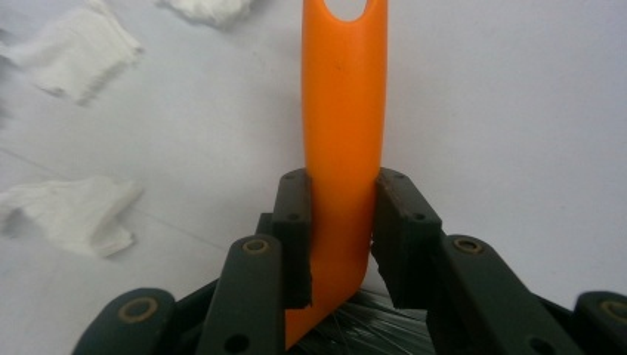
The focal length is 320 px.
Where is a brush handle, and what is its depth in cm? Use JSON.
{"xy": [343, 138], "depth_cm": 8.6}
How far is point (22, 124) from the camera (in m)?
0.149
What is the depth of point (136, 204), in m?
0.144
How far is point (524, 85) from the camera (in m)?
0.141
